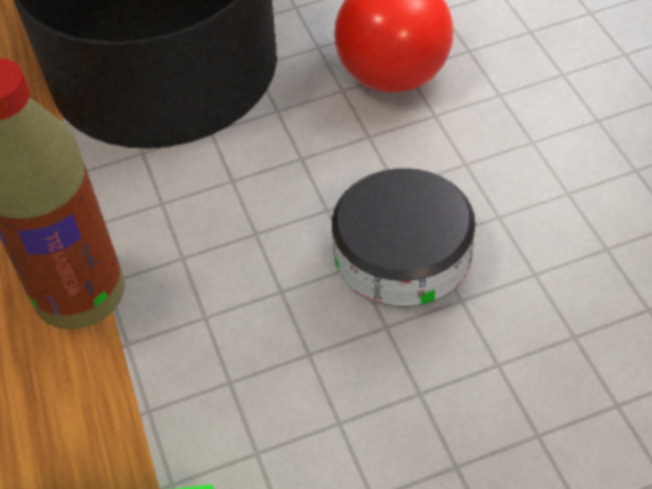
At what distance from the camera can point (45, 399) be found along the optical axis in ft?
2.03

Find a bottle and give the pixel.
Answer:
(40, 199)

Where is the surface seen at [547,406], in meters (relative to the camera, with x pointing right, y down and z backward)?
(0.122, 0.089, -0.597)

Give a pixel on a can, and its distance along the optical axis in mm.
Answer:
[404, 236], 630 mm

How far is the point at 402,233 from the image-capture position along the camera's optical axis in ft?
2.07

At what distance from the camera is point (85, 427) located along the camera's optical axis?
23.81 inches

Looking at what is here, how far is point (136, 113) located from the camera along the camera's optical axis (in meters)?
0.70

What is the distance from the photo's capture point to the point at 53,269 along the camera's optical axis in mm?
599

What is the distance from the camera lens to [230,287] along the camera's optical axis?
0.66 meters

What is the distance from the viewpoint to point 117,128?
28.35 inches

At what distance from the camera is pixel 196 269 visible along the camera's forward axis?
0.67 metres
